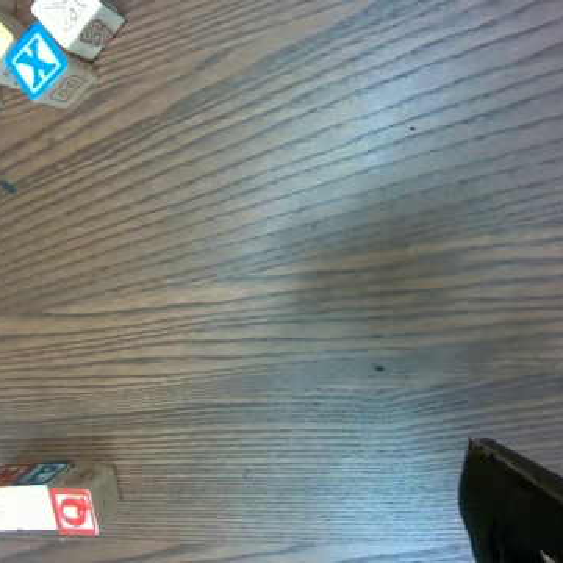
### Give the distance from the end effector fingertips to the cube near (55,77). (in centimeters) Number only.
23.5

